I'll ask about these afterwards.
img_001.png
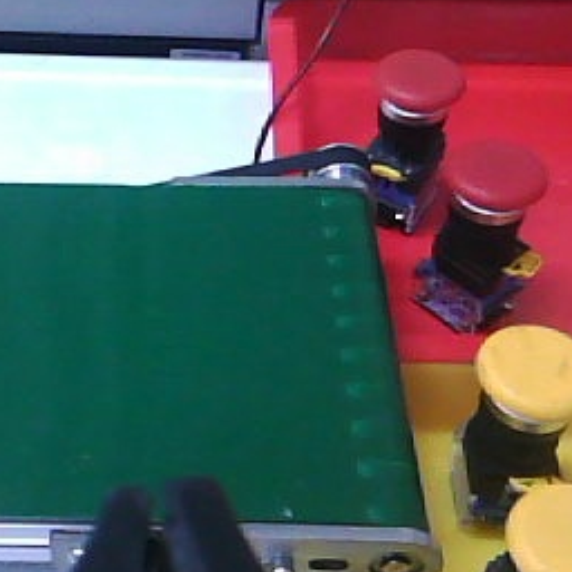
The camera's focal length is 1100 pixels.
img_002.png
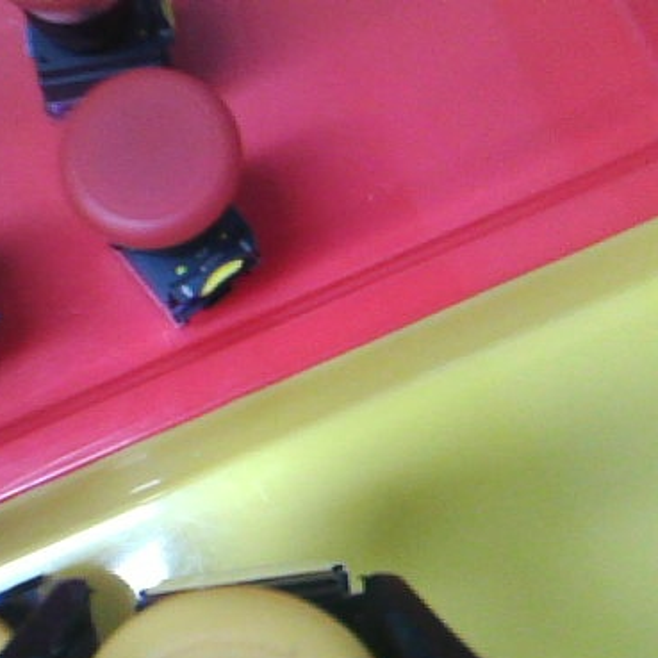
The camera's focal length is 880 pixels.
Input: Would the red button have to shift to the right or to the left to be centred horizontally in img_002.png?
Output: right
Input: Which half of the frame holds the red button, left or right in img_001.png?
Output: right
